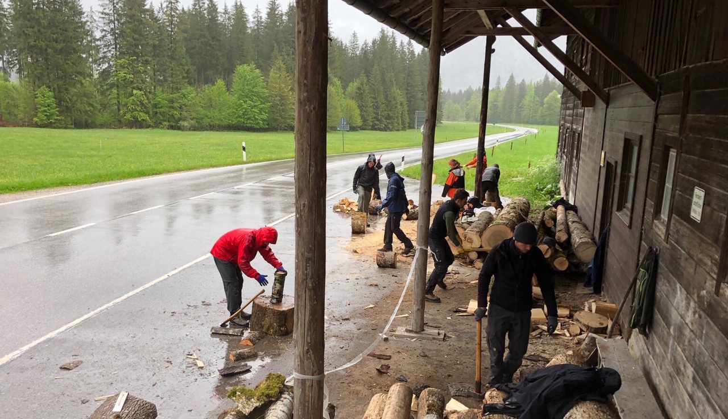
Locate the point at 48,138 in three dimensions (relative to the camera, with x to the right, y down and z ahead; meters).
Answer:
(-28.05, -6.34, 44.72)

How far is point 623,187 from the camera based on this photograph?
811 centimetres

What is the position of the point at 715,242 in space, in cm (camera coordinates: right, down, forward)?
(268, 25, 383)

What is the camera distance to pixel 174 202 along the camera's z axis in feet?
52.4

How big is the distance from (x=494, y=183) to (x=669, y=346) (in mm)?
12027

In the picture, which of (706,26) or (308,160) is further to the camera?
(706,26)

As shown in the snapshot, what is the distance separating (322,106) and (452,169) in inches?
439

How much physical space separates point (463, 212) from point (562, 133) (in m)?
13.2

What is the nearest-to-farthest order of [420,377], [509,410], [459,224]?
[509,410] → [420,377] → [459,224]

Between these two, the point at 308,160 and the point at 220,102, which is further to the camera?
the point at 220,102

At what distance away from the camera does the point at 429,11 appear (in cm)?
985

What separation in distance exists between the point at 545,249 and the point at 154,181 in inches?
654

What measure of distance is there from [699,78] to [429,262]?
7246mm

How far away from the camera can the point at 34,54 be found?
207ft

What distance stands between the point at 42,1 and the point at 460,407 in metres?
75.3

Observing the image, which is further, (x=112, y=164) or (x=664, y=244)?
(x=112, y=164)

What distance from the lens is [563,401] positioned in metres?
4.28

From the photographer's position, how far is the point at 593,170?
11289 millimetres

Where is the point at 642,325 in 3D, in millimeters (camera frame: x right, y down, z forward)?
(3016, 1251, 5445)

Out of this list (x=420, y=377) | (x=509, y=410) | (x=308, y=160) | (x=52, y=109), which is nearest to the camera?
(x=308, y=160)

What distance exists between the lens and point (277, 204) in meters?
16.5

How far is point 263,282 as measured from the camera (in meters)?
7.14

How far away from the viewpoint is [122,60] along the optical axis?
222 feet
